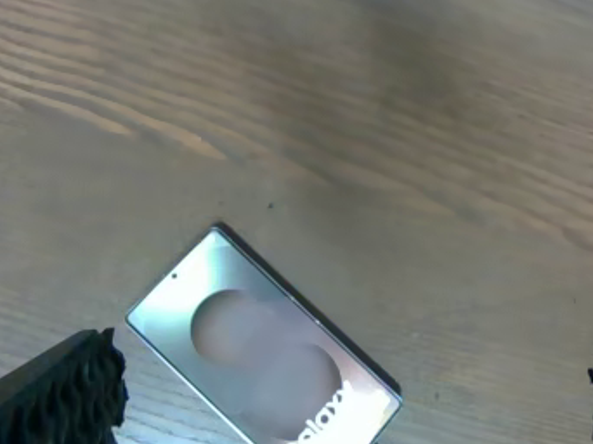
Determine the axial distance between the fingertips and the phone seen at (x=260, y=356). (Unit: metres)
~0.189 metres
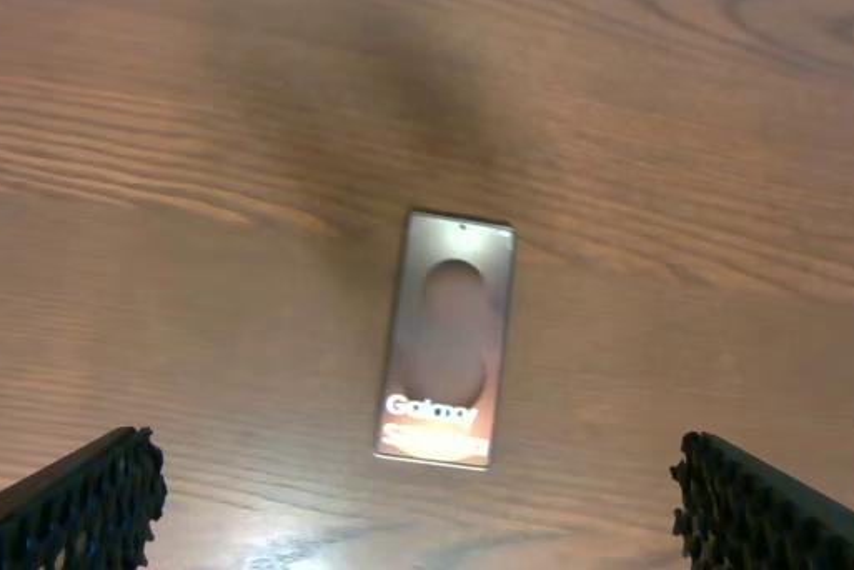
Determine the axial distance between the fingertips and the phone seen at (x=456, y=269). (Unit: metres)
~0.268 metres
